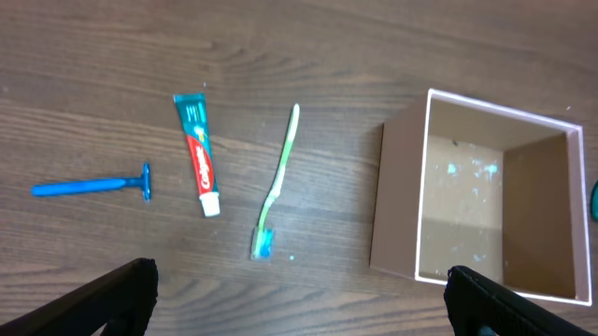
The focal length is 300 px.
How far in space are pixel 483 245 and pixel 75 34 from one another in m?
0.568

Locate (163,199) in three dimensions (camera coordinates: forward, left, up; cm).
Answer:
(33.4, 15.1, -3.4)

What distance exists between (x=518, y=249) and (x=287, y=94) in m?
0.350

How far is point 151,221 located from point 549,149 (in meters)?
0.466

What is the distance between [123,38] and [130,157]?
0.486 feet

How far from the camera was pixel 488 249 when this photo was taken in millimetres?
394

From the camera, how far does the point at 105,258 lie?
12.27 inches

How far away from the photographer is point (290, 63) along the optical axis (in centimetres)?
39.6

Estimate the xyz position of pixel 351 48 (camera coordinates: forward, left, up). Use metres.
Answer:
(0.418, -0.071, 0.167)

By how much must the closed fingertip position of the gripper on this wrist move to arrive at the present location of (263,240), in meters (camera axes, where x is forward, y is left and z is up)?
(0.240, 0.040, -0.045)

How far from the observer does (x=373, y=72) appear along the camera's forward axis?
1.366 feet

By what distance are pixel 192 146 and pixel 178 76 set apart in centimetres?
9.7

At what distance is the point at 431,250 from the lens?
0.379m

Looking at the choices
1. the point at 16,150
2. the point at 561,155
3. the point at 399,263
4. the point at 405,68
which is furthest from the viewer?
the point at 405,68

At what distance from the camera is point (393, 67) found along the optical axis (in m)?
0.424

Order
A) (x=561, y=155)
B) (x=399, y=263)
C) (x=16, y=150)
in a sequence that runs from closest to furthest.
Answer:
(x=399, y=263), (x=16, y=150), (x=561, y=155)

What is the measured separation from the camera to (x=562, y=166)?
340 mm

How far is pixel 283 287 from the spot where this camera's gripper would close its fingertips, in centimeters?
26.4

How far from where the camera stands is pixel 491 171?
41.8 centimetres

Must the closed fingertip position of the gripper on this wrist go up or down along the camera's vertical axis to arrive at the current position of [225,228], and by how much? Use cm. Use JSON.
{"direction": "down", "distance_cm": 3.3}

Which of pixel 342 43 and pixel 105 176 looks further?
pixel 342 43

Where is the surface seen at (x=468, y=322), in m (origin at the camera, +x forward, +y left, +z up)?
(0.083, -0.046, -0.042)

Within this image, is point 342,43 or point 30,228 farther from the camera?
point 342,43

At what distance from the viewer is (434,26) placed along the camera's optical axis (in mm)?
452

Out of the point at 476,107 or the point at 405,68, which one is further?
the point at 405,68

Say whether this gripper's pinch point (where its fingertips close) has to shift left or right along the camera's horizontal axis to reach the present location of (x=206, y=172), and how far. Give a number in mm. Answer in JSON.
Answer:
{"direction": "left", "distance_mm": 100}

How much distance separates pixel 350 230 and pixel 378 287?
0.243 ft
